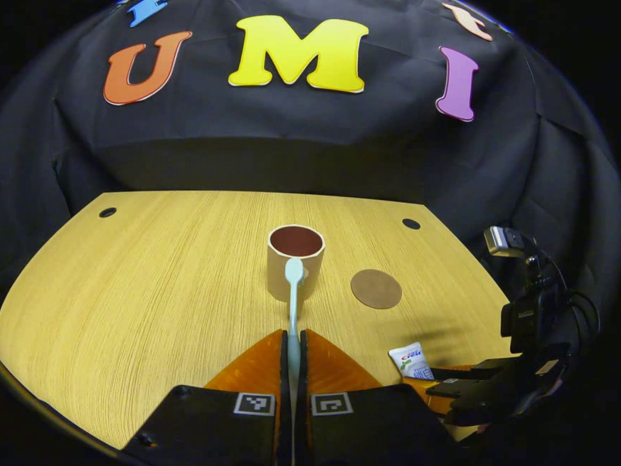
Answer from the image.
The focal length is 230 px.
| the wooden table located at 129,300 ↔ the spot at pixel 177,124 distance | 49.6 centimeters. |
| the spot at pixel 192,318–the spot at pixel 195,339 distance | 4.4 centimeters. |
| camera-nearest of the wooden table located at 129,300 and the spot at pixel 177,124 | The wooden table located at 129,300. |
